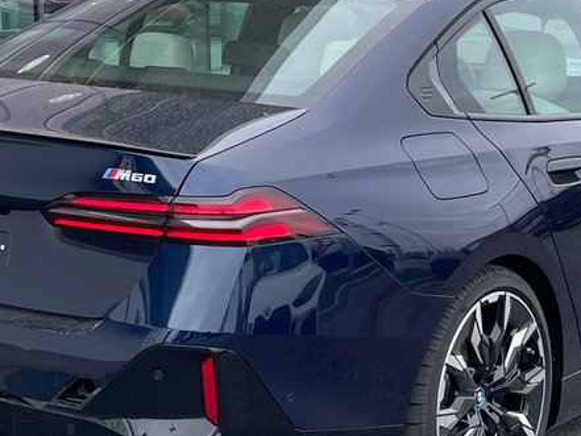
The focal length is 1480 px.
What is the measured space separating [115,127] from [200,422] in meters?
0.76

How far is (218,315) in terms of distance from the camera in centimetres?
342

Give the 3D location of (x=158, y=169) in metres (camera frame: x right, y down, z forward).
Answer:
(-0.31, -0.11, 3.46)

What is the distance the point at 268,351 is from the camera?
3.49 meters

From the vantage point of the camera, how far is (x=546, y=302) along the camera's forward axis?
431 centimetres

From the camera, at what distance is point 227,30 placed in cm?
423

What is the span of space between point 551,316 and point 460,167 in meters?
0.62

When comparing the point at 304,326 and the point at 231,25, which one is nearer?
the point at 304,326

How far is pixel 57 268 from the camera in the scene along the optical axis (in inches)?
140

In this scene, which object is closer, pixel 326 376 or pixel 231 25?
pixel 326 376

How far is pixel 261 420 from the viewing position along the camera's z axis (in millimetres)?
3529

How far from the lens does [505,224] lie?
401 centimetres

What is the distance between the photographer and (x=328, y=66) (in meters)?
3.97

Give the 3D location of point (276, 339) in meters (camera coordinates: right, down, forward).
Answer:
(-0.03, 0.28, 3.49)

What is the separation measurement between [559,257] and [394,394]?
2.58 ft

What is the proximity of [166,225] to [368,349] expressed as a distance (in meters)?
0.61

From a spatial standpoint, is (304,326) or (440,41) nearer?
(304,326)

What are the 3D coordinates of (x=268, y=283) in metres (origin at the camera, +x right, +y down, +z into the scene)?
(-0.05, 0.15, 3.47)

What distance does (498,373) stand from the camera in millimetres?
4123

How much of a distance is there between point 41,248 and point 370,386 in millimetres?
881

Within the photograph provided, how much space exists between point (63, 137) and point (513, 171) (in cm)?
129
